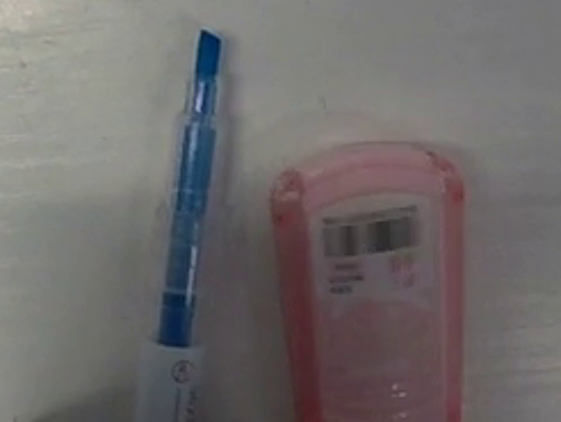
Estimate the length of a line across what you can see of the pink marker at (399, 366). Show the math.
Actual size ≈ 2.7 cm
Edges: (290, 366), (461, 366)
Apparent size = 461 - 290 = 171 px
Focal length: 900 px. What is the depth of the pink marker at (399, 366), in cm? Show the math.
Distance from the camera = focal length · actual size / apparent size = 900 · 2.7 / 171 = 14.2 cm
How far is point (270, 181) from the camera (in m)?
0.133
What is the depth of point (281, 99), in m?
0.129
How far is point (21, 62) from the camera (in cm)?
12.8
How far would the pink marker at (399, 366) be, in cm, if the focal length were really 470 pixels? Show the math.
Distance from the camera = focal length · actual size / apparent size = 470 · 2.7 / 171 = 7.4 cm
